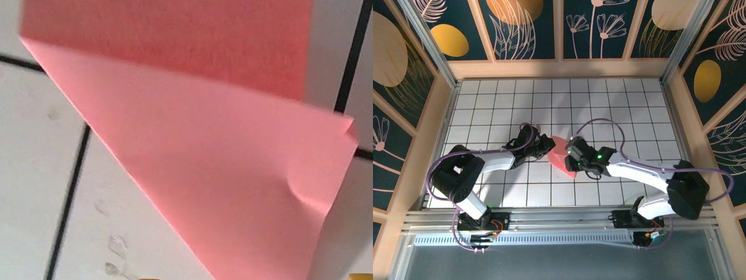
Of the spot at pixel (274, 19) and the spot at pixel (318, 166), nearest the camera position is the spot at pixel (318, 166).
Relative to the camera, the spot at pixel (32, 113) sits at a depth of 8.1 in.
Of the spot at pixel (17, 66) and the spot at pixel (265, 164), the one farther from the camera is the spot at pixel (17, 66).
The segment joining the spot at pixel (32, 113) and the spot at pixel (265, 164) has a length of 4.5 in.
